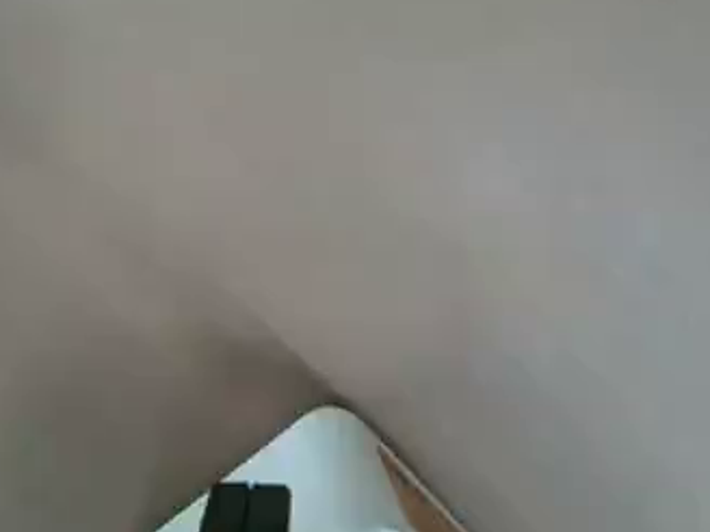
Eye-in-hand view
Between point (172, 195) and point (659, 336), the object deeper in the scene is point (659, 336).
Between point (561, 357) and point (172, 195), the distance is 0.185 metres.
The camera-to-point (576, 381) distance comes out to 0.386 metres.
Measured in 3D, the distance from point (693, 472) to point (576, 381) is 0.082 metres.
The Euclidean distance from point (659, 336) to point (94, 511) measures 0.265 metres.
